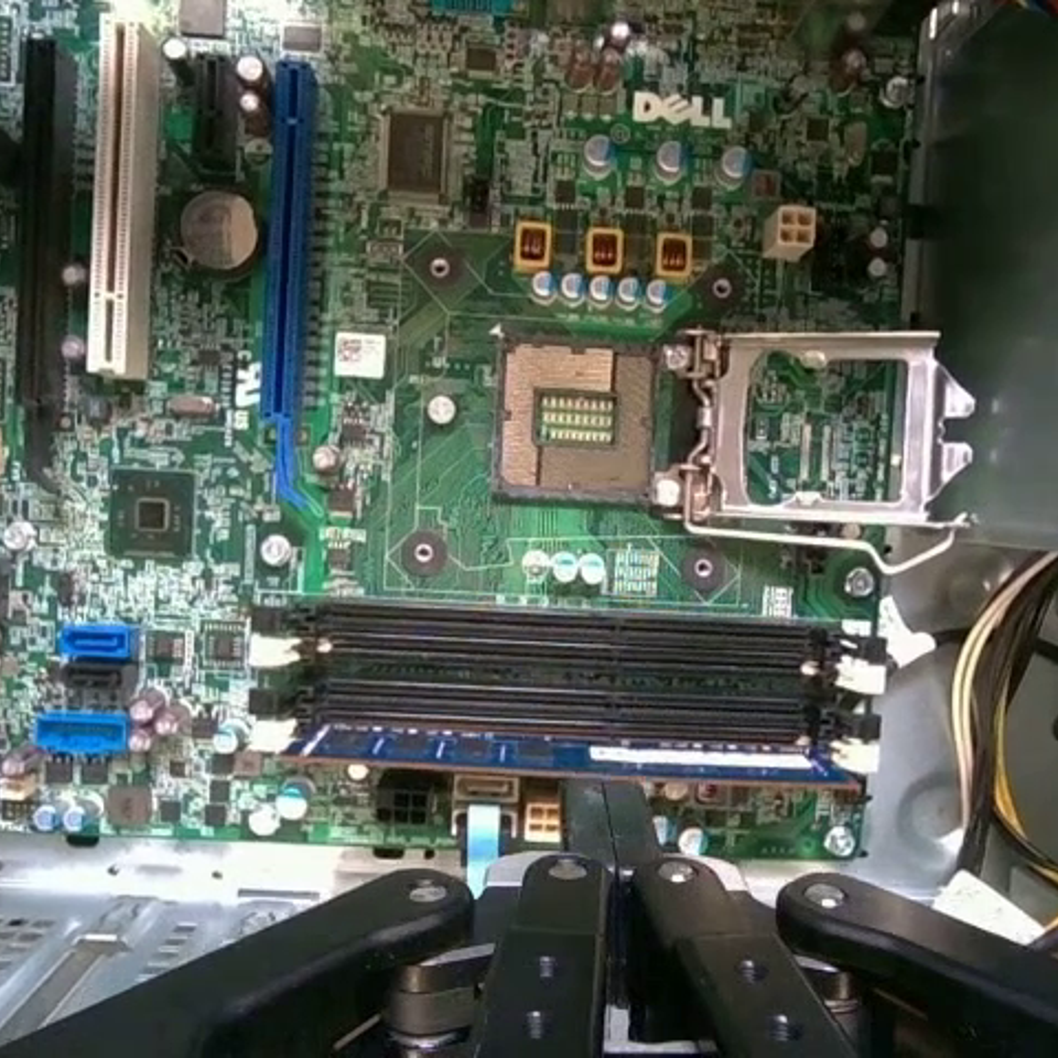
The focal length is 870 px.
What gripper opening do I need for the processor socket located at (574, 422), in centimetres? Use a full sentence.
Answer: The real width of the processor socket located at (574, 422) is roughly 4.0 cm.
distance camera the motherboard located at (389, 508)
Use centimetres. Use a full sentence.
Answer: The motherboard located at (389, 508) is at a depth of 23.0 cm.
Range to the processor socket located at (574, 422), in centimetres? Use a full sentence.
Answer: The processor socket located at (574, 422) sits 23.1 cm from the camera.
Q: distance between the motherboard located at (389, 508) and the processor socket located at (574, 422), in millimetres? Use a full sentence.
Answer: As the crow flies, the motherboard located at (389, 508) to the processor socket located at (574, 422) is 54 mm.
